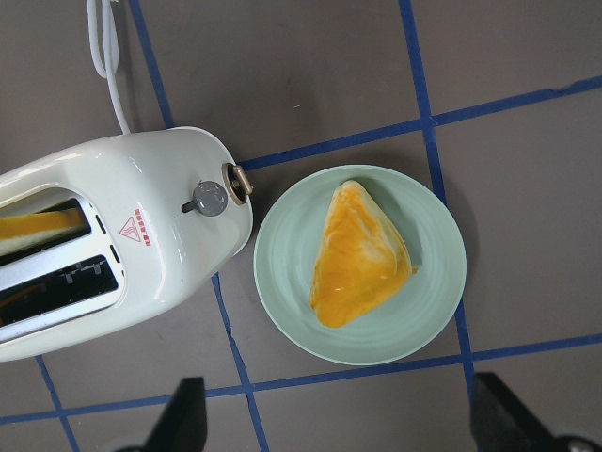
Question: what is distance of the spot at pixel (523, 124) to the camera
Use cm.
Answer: 38.3 cm

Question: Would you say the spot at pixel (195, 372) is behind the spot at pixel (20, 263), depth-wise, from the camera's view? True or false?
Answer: true

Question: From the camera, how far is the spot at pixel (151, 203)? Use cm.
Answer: 27.8 cm

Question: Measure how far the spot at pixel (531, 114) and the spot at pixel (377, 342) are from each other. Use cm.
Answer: 25.4 cm

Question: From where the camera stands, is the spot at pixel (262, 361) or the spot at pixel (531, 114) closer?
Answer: the spot at pixel (531, 114)

